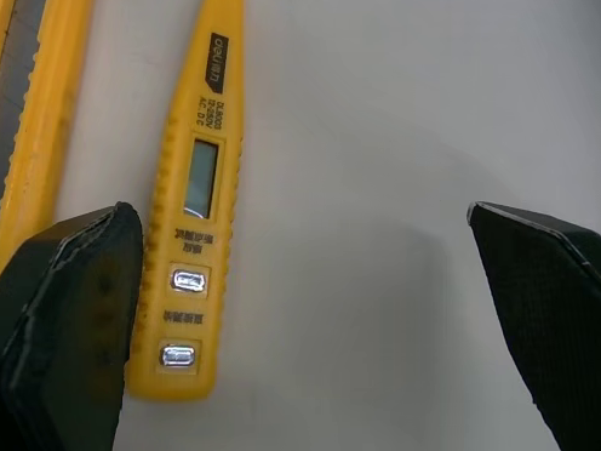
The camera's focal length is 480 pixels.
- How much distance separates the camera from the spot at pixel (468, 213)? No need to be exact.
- roughly 11cm
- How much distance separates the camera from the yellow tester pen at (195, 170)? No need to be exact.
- roughly 10cm
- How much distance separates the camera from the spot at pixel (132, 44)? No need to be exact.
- roughly 12cm
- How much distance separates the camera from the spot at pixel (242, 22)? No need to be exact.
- roughly 12cm
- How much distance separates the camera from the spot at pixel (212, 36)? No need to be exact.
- roughly 11cm
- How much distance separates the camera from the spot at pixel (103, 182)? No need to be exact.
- roughly 11cm
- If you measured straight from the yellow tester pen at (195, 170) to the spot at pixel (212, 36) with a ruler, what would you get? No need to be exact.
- roughly 4cm
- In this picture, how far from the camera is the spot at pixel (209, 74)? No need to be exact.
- roughly 11cm
